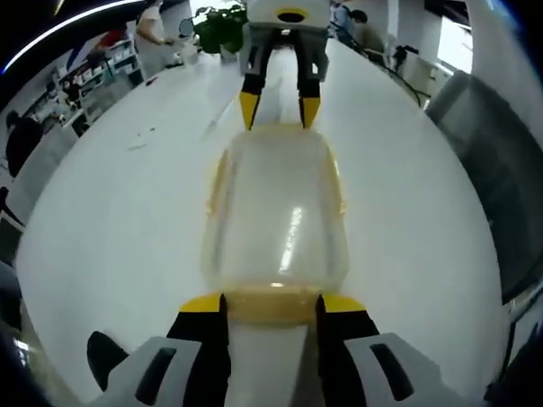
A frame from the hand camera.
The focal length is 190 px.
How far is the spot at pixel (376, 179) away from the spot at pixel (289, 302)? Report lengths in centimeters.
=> 16.1
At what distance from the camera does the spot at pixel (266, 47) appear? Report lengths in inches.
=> 6.0
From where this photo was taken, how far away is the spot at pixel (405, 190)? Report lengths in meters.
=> 0.179
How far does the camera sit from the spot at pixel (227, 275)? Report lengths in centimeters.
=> 13.2
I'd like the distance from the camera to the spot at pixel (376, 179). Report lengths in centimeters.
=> 19.0
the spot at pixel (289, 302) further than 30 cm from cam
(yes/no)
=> no
